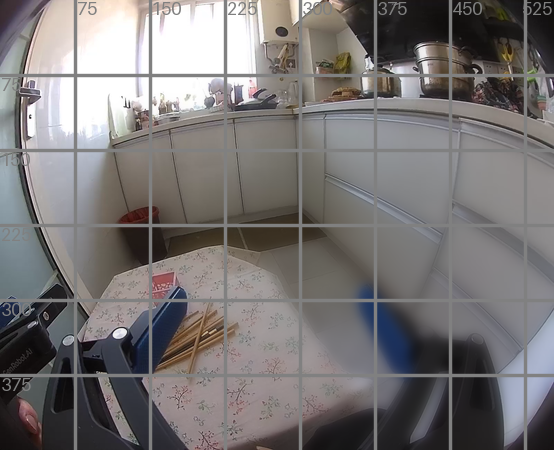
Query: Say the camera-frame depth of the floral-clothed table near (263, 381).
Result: I'd estimate 34.0 cm.
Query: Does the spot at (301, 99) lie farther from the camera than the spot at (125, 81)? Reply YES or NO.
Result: YES
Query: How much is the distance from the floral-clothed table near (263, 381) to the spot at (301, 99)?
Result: Somewhere around 193.3 cm.
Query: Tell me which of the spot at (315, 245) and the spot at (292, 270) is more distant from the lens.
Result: The spot at (315, 245) is more distant.
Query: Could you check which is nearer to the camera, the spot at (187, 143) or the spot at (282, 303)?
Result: That's the spot at (282, 303).
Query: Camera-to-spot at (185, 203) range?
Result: Around 133.0 cm.
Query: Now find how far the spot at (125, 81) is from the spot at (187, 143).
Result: Looks like 91.3 cm.
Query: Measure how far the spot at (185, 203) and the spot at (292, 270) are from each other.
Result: My estimate is 82.3 cm.
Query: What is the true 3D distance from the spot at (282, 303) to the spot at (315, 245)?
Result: The distance is about 75.1 cm.
